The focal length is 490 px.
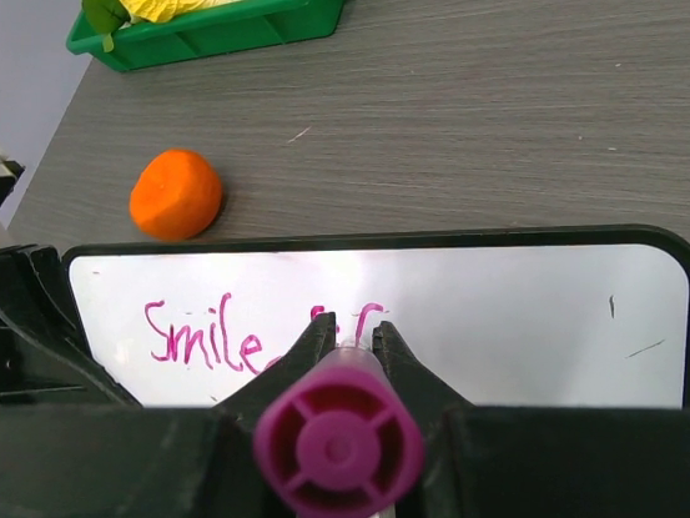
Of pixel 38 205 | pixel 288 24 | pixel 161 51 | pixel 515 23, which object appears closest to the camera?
pixel 515 23

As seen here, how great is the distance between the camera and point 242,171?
458 millimetres

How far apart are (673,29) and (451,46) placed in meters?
0.154

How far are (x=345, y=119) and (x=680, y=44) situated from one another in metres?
0.244

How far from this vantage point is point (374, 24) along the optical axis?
0.444 meters

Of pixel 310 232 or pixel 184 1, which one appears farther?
pixel 184 1

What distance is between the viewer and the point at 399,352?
112 millimetres

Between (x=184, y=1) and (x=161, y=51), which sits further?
(x=161, y=51)

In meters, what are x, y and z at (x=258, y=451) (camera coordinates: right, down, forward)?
(-0.008, 0.018, 0.046)

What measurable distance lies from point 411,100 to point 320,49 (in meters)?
0.128

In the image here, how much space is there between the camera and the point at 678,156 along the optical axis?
282 millimetres

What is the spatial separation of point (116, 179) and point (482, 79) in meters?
0.407

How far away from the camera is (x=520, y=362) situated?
0.561 ft

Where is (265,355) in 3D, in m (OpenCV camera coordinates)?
(-0.036, 0.044, 0.224)

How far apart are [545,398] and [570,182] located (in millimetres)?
184

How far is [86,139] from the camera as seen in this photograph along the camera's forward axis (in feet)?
2.026

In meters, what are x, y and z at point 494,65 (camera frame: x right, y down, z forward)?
(0.113, -0.146, 0.367)

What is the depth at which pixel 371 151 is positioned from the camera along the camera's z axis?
1.292ft

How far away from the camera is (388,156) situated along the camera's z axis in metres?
0.384

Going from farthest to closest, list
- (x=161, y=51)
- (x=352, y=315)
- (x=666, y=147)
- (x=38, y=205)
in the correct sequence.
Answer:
(x=38, y=205) → (x=161, y=51) → (x=666, y=147) → (x=352, y=315)

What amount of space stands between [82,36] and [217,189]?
1.054 ft

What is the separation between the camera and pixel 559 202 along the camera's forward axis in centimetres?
30.7

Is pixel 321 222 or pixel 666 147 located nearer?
pixel 666 147
